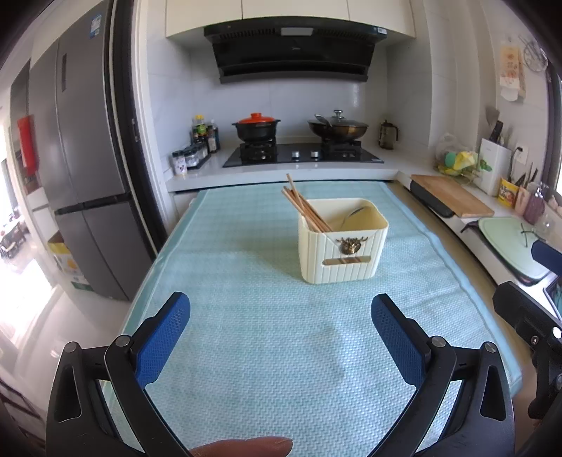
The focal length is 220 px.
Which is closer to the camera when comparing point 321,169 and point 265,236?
point 265,236

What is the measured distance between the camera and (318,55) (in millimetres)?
882

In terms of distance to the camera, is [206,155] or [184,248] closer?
[184,248]

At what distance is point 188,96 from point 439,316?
4.765 feet

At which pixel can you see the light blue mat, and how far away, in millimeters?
[246,316], 366 millimeters

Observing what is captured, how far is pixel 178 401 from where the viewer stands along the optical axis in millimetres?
224

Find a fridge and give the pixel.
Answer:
[80,169]

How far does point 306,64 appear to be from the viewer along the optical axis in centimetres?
94.0

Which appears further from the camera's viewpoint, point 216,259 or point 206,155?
point 206,155

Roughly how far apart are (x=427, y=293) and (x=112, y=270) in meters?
1.538

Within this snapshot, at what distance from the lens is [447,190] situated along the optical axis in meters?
0.596

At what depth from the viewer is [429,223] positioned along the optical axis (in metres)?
0.580

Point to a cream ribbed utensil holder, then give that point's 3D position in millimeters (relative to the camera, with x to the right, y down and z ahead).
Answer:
(342, 243), at (108, 18, 362)

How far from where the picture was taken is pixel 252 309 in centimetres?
37.9

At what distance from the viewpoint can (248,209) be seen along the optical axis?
69.9 centimetres

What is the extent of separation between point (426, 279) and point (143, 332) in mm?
511

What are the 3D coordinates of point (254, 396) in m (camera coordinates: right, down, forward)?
(-0.035, 0.232, 0.242)

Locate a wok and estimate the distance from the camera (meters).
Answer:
[339,128], 0.903 meters

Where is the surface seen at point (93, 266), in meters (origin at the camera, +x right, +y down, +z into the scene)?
(-1.263, 0.231, 1.063)

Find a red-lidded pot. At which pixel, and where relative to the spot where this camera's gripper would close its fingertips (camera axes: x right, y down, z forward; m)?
[256, 128], offset (-0.108, -0.533, 0.827)

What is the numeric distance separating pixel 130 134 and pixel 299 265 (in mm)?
797

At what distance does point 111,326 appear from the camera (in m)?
1.073
